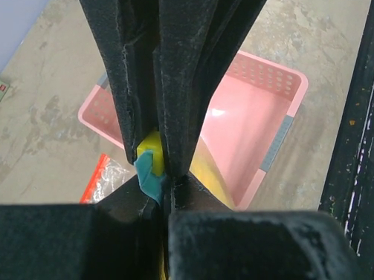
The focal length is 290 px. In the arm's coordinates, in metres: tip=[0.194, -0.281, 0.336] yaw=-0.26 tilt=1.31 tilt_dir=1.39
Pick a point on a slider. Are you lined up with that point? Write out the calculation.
Slider: at (151, 147)
Going straight down, the gripper lands at: (235, 216)
Gap right in the image ≈ 0.012 m, ignoring height (the point only appears left of the landing spot because of the viewpoint)
Gap up in the image ≈ -0.015 m, ignoring height (the point only appears above the landing spot because of the viewpoint)
Image right, in the arm's axes = (cos(yaw), sin(yaw)) = (cos(-0.26), sin(-0.26)) = (0.966, -0.257)
Image up, in the arm's axes = (-sin(yaw), cos(yaw)) = (0.257, 0.966)
Move = gap right * image right + gap up * image up = 0.012 * (0.966, -0.257) + (-0.015) * (0.257, 0.966) = (0.008, -0.018) m
Target = tip + move = (0.194, -0.281) + (0.008, -0.018) = (0.202, -0.299) m
Distance to move = sqrt(0.008^2 + (-0.018)^2) = 0.01970 m
Lined up (within 0.02 m)? 0.01970 < 0.02, so yes
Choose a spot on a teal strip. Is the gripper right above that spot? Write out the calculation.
Teal strip: at (146, 175)
Going straight down, the gripper lands at: (235, 216)
Gap right in the image ≈ 0.011 m, ignoring height (the point only appears left of the landing spot because of the viewpoint)
Gap up in the image ≈ -0.024 m, ignoring height (the point only appears above the landing spot because of the viewpoint)
Image right, in the arm's axes = (cos(yaw), sin(yaw)) = (cos(-0.26), sin(-0.26)) = (0.966, -0.257)
Image up, in the arm's axes = (-sin(yaw), cos(yaw)) = (0.257, 0.966)
Move = gap right * image right + gap up * image up = 0.011 * (0.966, -0.257) + (-0.024) * (0.257, 0.966) = (0.004, -0.026) m
Target = tip + move = (0.194, -0.281) + (0.004, -0.026) = (0.198, -0.307) m
Distance to move = sqrt(0.004^2 + (-0.026)^2) = 0.026 m
Lined up (within 0.02 m)? 0.026 >= 0.02, so no
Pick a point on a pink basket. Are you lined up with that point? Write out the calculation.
Pink basket: at (273, 75)
Going straight down, the gripper lands at: (235, 216)
Gap right in the image ≈ 0.079 m
Gap up in the image ≈ 0.188 m
Image right, in the arm's axes = (cos(yaw), sin(yaw)) = (cos(-0.26), sin(-0.26)) = (0.966, -0.257)
Image up, in the arm's axes = (-sin(yaw), cos(yaw)) = (0.257, 0.966)
Move = gap right * image right + gap up * image up = 0.079 * (0.966, -0.257) + 0.188 * (0.257, 0.966) = (0.125, 0.161) m
Target = tip + move = (0.194, -0.281) + (0.125, 0.161) = (0.319, -0.120) m
Distance to move = sqrt(0.125^2 + 0.161^2) = 0.204 m
Lined up (within 0.02 m)? 0.204 >= 0.02, so no
